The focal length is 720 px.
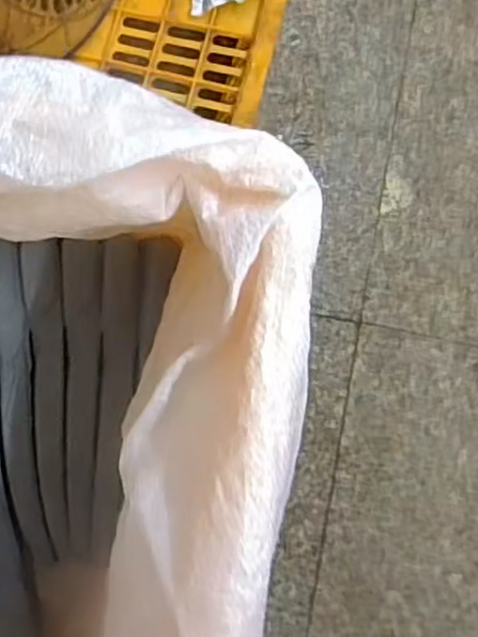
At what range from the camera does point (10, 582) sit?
61.3cm

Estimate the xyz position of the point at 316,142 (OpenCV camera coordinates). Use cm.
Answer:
(12.2, -28.1, 113.2)

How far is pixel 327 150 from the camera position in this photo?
113.4cm

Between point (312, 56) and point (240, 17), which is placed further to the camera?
point (312, 56)

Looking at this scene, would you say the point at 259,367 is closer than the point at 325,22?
Yes

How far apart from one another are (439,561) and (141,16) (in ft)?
3.058

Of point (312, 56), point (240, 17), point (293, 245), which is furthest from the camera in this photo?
point (312, 56)

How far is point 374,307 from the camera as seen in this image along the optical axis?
45.62 inches

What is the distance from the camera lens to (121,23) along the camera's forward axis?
0.721m

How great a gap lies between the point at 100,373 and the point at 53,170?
13.48 inches

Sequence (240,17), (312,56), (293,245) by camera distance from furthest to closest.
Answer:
1. (312,56)
2. (240,17)
3. (293,245)

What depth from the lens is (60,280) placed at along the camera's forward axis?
0.606 m

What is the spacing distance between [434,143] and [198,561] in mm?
990

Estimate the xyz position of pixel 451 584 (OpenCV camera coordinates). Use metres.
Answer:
(0.317, 0.397, 1.212)

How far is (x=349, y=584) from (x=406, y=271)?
481 mm

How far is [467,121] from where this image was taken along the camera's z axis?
1.186 meters

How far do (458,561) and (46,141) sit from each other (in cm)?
109.8

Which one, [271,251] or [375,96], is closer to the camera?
[271,251]

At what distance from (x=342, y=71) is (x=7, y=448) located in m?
0.832

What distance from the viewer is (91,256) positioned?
610mm

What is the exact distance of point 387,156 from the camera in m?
1.161

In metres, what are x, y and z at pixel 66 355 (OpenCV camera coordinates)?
(-0.147, 0.031, 0.606)

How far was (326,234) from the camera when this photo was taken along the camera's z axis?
1151 mm
